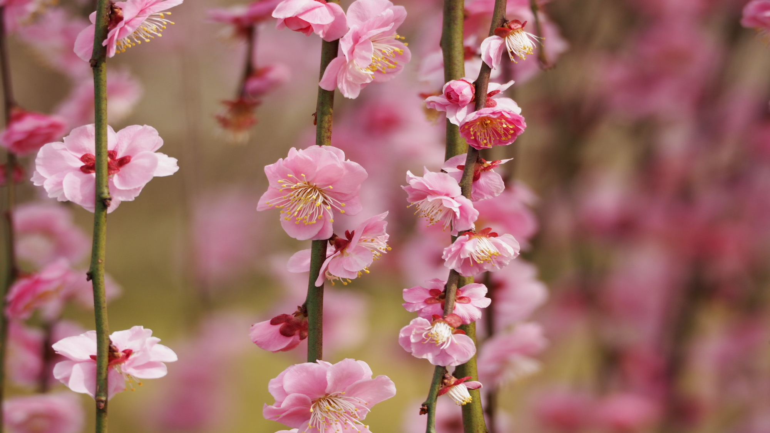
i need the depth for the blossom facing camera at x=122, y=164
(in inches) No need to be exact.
8 in

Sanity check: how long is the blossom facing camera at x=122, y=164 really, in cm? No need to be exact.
3 cm

